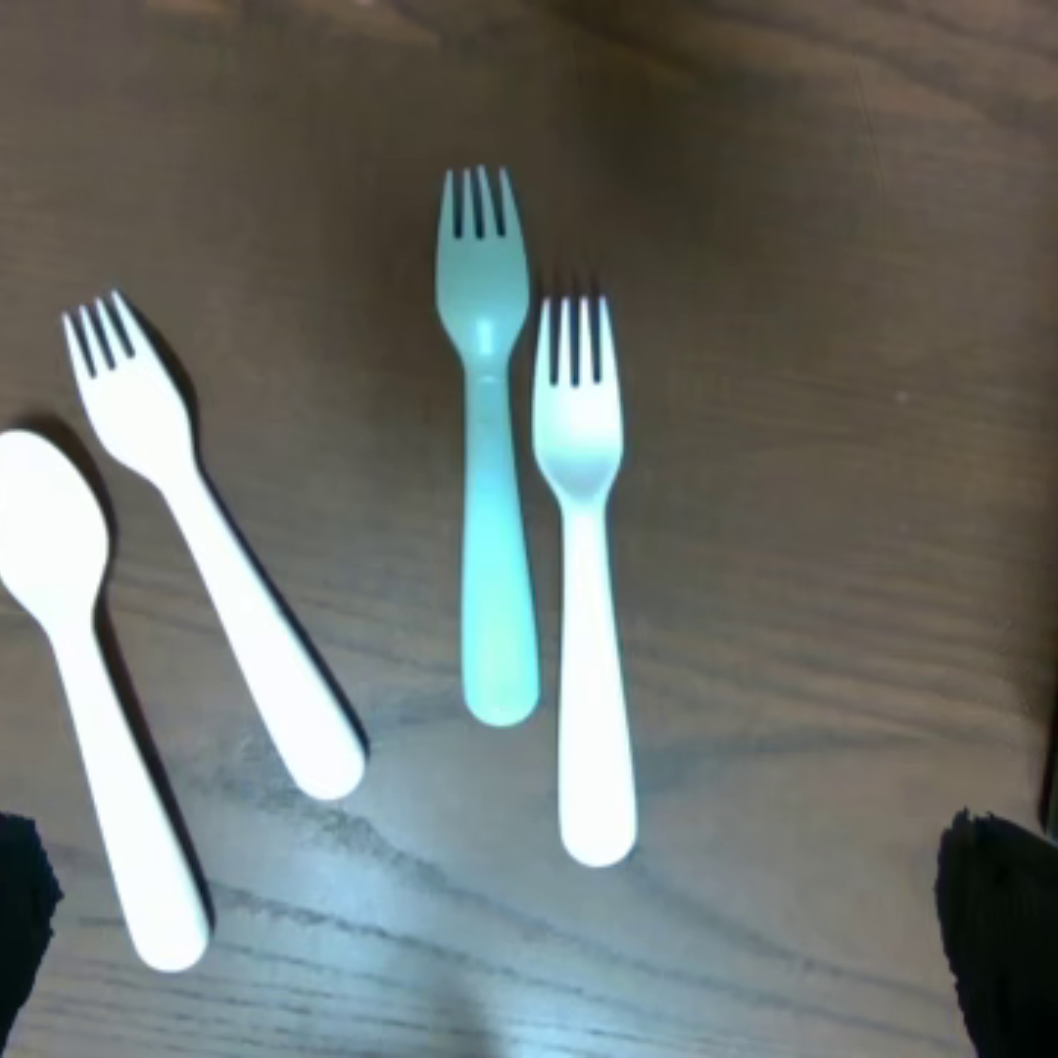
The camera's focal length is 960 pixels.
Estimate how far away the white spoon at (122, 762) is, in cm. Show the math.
Physical span ≈ 16.2 cm
Edges: (12, 429), (190, 965)
Apparent span = sqrt((190 - 12)^2 + (965 - 429)^2) = 565 px
Depth = focal length * physical span / apparent span = 960 * 16.2 / 565 = 27.5 cm
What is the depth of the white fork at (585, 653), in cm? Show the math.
Physical span ≈ 15.3 cm
Edges: (574, 339), (594, 864)
Apparent span = sqrt((594 - 574)^2 + (864 - 339)^2) = 525 px
Depth = focal length * physical span / apparent span = 960 * 15.3 / 525 = 28.0 cm
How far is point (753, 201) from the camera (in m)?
0.28
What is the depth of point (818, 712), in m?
0.28
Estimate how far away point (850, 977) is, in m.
0.28
